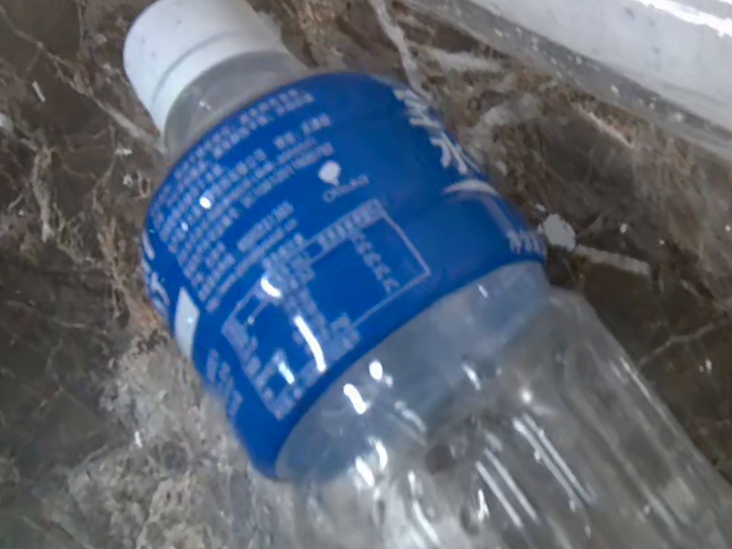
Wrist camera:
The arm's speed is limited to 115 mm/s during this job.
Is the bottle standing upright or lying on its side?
The bottle is lying on its side.

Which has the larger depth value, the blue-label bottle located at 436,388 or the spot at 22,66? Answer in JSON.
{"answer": "spot at 22,66"}

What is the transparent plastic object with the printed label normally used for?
Holding a drink

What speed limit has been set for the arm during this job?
The arm's speed limit is 115 mm/s.

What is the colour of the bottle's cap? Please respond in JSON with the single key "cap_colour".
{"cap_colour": "white"}

